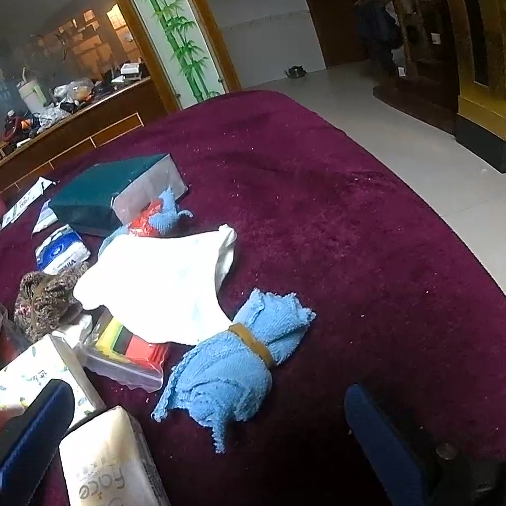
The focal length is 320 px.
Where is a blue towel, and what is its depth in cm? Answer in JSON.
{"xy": [221, 379], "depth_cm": 13.0}
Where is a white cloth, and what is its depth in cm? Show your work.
Position in the image: (157, 285)
Edges: (150, 342), (156, 238)
Span in pixels = √((156 − 150)² + (342 − 238)²) = 104 px
True span ≈ 6.1 cm
Depth = focal length × true span ÷ span in pixels = 320 × 6.1 ÷ 104 = 18.8 cm
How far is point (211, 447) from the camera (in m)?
0.137
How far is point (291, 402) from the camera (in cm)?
14.0
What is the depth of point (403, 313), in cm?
14.7
